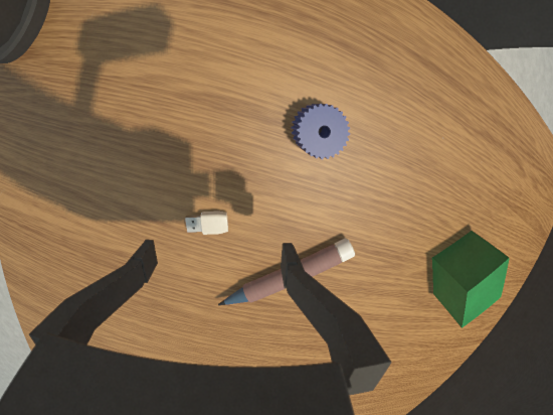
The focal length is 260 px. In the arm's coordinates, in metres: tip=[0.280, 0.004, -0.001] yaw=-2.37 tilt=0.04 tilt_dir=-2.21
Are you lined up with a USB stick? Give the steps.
USB stick: at (207, 223)
Spot straight below the gripper: (221, 221)
Offset right in the image ≈ -0.011 m
Offset up in the image ≈ -0.001 m
Image right, in the arm's axes = (cos(yaw), sin(yaw)) = (cos(-2.37), sin(-2.37)) = (-0.717, -0.697)
Image up, in the arm's axes = (-sin(yaw), cos(yaw)) = (0.697, -0.717)
Move = offset right × image right + offset up × image up = -0.011 × (-0.717, -0.697) + (-0.001) × (0.697, -0.717) = (0.007, 0.008) m
New position = tip + move = (0.280, 0.004) + (0.007, 0.008) = (0.287, 0.012) m
Distance to move = √(0.007² + 0.008²) = 0.011 m
Lined up (within 0.02 m)? 0.011 < 0.02, so yes
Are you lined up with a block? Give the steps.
Block: at (469, 277)
Spot straight below the gripper: (221, 221)
Offset right in the image ≈ 0.221 m
Offset up in the image ≈ -0.046 m
Image right, in the arm's axes = (cos(yaw), sin(yaw)) = (cos(-2.37), sin(-2.37)) = (-0.717, -0.697)
Image up, in the arm's axes = (-sin(yaw), cos(yaw)) = (0.697, -0.717)
Move = offset right × image right + offset up × image up = 0.221 × (-0.717, -0.697) + (-0.046) × (0.697, -0.717) = (-0.191, -0.121) m
New position = tip + move = (0.280, 0.004) + (-0.191, -0.121) = (0.089, -0.117) m
Distance to move = √((-0.191)² + (-0.121)²) = 0.226 m
Lined up (within 0.02 m)? 0.226 ≥ 0.02, so no
